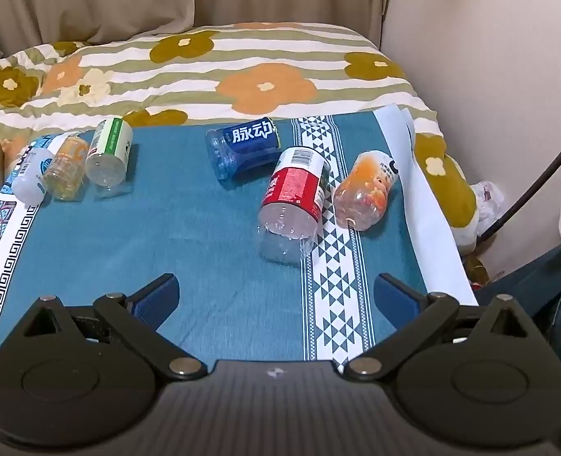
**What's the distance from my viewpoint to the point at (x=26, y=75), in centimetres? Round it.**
89 centimetres

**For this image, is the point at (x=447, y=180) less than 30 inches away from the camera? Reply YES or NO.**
YES

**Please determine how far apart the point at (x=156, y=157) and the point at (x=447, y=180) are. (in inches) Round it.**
21 inches

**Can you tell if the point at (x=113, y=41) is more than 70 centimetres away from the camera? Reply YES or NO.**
YES

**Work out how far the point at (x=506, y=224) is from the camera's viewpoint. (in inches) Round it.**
26 inches

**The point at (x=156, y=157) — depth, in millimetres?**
413 millimetres

